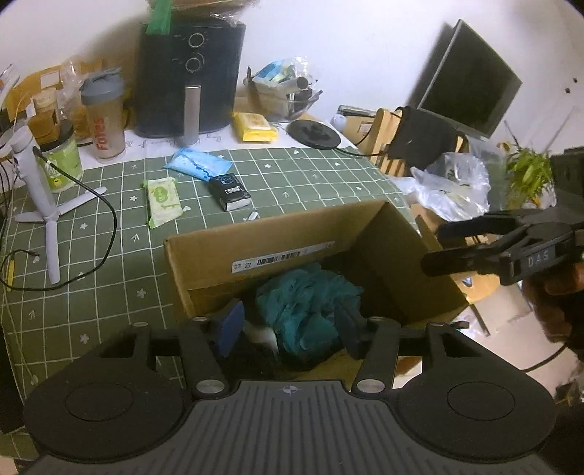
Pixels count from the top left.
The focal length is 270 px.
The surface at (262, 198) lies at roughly 0.507 m from the camera.
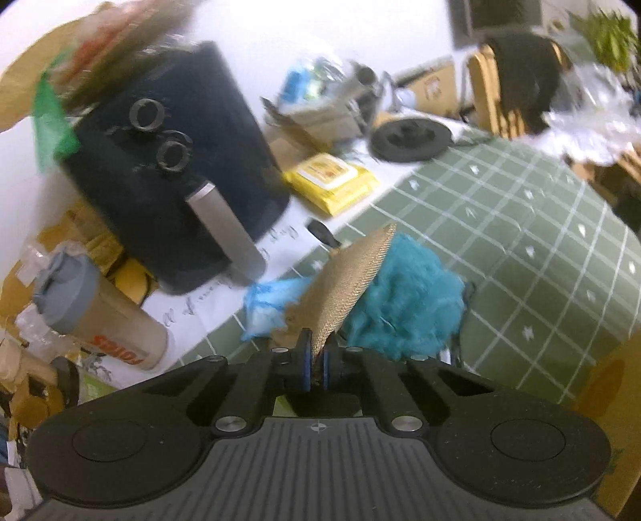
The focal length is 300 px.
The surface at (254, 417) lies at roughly 0.063 m from the camera.
